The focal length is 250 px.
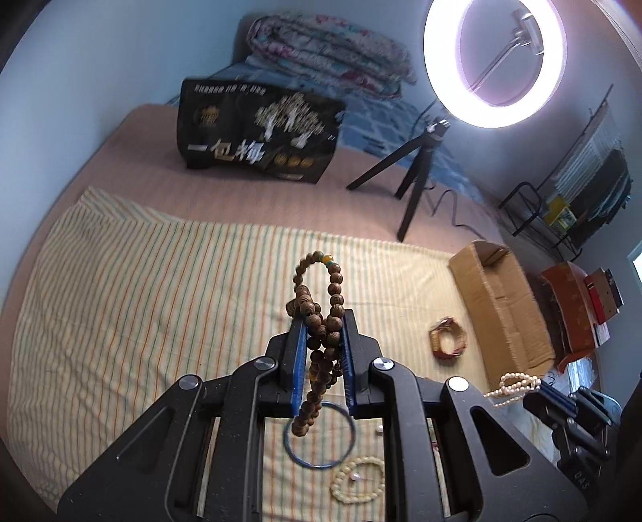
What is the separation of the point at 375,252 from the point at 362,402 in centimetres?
29.6

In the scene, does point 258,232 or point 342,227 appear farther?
point 342,227

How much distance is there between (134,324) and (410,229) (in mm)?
435

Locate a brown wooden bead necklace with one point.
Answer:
[321, 321]

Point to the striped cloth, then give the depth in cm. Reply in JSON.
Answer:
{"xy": [161, 305], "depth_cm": 20.4}

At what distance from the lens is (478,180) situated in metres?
1.793

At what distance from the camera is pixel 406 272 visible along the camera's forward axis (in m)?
0.349

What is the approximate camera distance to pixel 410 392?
6.2 centimetres

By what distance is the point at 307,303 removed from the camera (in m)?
0.112

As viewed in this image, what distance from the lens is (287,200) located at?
35.7 cm

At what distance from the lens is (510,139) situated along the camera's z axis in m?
1.409

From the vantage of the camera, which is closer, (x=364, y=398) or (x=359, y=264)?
(x=364, y=398)

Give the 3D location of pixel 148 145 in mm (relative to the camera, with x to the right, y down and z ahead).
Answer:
(-297, -186, 319)

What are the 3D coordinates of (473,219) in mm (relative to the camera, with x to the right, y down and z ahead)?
(399, -90, 559)

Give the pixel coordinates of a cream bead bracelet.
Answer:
[357,482]

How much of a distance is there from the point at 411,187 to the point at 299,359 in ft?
1.728

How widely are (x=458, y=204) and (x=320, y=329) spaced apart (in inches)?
24.11

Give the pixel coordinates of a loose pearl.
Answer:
[378, 431]

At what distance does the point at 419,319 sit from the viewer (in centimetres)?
30.8

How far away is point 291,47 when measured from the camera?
0.739m

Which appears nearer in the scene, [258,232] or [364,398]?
[364,398]
